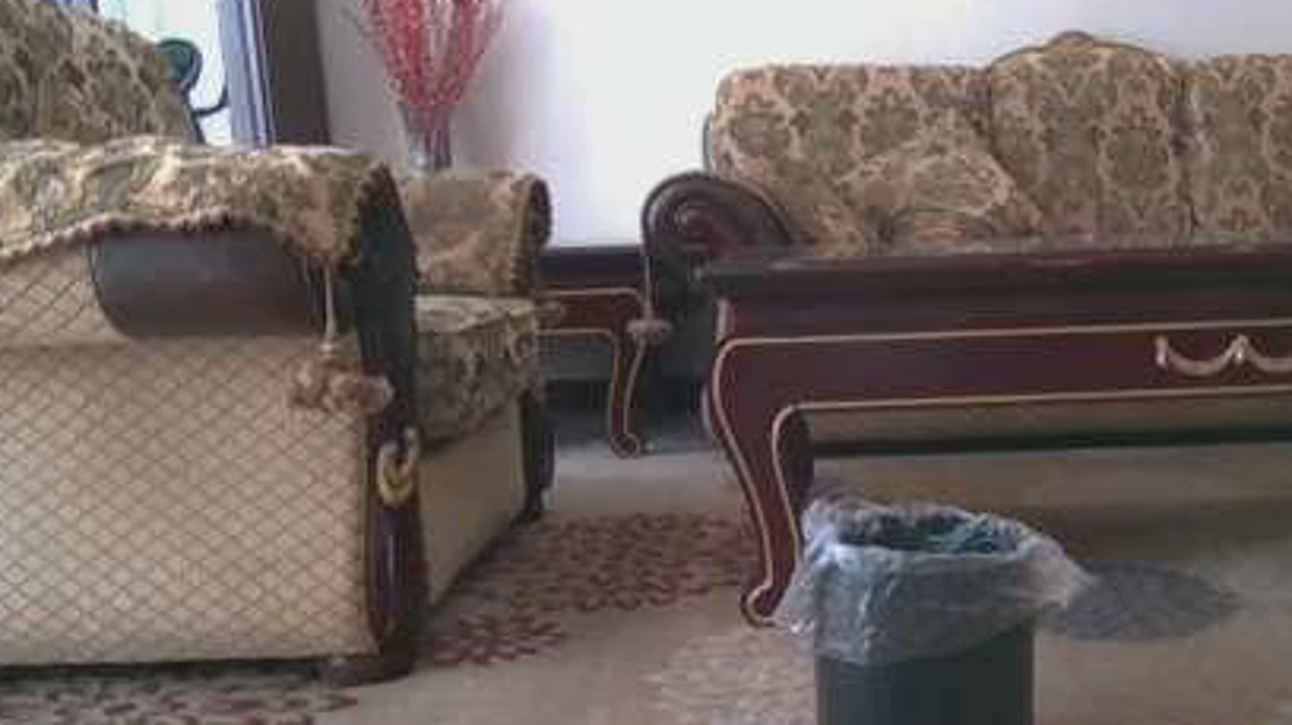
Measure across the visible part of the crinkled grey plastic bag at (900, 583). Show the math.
True span ≈ 26.4 cm
Endpoints: (794, 579), (1079, 592)
Apparent span = √((1079 − 794)² + (592 − 579)²) = 285 px
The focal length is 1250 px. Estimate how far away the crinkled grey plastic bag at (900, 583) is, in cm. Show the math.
Depth = focal length × true span / apparent span = 1250 × 26.4 / 285 = 115.8 cm
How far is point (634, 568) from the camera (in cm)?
204.8
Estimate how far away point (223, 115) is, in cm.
323.9
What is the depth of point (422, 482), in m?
1.713
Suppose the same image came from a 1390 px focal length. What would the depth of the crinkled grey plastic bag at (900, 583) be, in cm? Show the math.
Depth = focal length × true span / apparent span = 1390 × 26.4 / 285 = 128.8 cm
